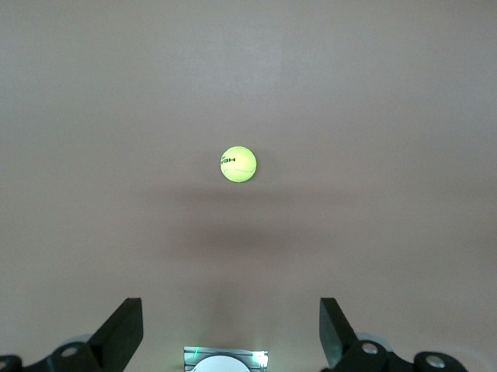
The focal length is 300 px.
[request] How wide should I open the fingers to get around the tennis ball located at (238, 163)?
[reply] 6.2 cm.
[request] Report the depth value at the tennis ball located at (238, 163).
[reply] 52.7 cm.
